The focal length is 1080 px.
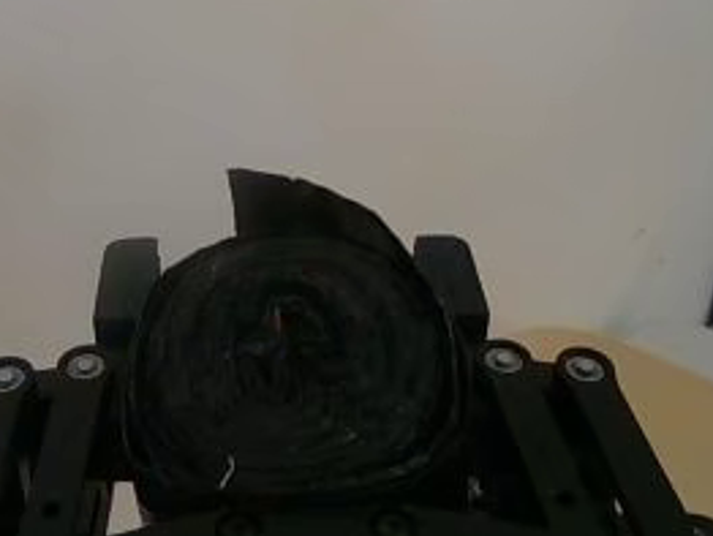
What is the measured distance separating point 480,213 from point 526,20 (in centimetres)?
8.1

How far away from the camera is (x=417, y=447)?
5.76 inches

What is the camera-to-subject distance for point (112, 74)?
0.259 m

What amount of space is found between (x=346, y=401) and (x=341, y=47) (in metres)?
0.196

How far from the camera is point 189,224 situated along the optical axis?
30.5 cm

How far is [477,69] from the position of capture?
1.292ft

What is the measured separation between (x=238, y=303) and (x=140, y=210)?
139 millimetres

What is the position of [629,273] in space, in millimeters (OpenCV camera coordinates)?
(151, 2, 613)

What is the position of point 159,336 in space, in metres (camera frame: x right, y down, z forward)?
(-0.029, 0.010, 0.156)

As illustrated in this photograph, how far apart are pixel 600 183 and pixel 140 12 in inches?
12.64

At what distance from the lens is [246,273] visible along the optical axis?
16.0 centimetres

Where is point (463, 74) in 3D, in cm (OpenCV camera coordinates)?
(3.8, -7.0, 38.9)

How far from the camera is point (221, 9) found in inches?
10.95

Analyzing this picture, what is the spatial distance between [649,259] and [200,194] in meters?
0.386

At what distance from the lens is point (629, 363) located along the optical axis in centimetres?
50.5

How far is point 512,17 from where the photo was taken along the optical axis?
0.400m

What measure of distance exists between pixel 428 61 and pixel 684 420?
210 mm

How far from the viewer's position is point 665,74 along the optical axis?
1.768ft
